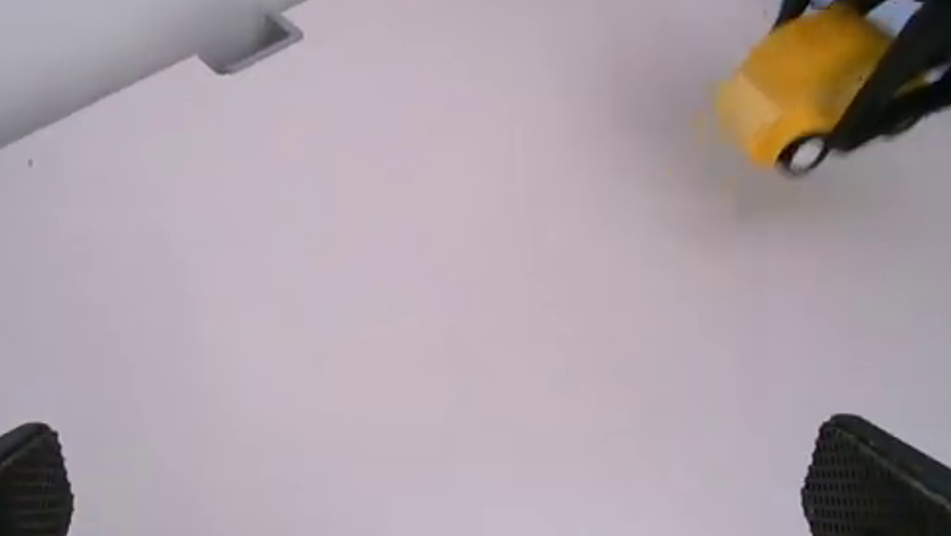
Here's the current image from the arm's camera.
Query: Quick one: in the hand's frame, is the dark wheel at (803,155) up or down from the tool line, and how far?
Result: The gripper's vertical error to the dark wheel at (803,155), expressed in its own frame, is 0.086m down.
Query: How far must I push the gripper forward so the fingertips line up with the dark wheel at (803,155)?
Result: The forward offset of the dark wheel at (803,155) from the gripper's fingertips along the gripper's axis is 0.287m.
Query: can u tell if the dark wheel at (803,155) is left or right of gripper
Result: From the hand's current position, the dark wheel at (803,155) is to the right.
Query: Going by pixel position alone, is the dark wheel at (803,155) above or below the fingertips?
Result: The dark wheel at (803,155) appears above the fingertips in the photo.
